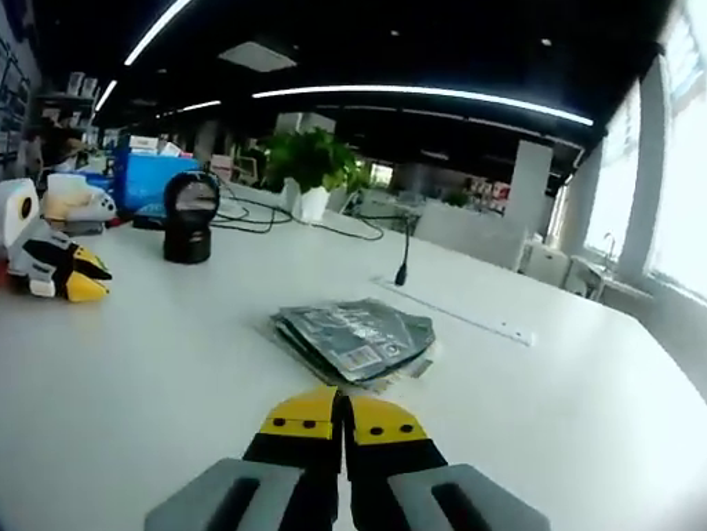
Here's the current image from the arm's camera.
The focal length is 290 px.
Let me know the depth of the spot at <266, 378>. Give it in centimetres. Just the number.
21.8
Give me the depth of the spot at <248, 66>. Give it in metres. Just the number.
3.524
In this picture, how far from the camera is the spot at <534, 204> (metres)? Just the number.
4.261
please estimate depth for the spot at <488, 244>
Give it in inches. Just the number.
39.7
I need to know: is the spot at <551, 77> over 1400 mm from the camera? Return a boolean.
True
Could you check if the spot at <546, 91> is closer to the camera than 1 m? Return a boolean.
False
